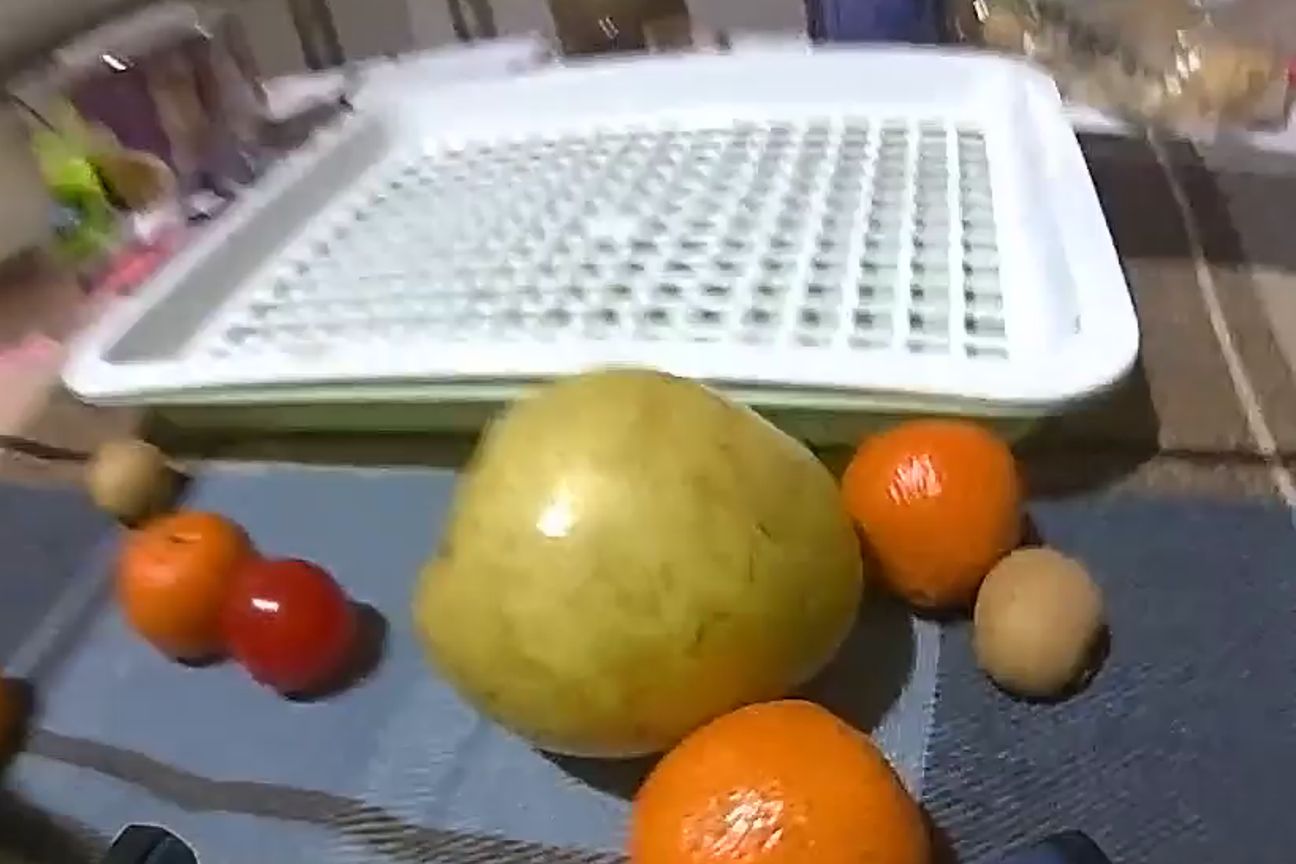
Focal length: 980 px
toward the white slotted tray at (812,230), the camera-relative depth direction for the big yellow-green pear: farther
Looking at the image, the big yellow-green pear is positioned relative to the white slotted tray at (812,230) in this vertical direction: down.
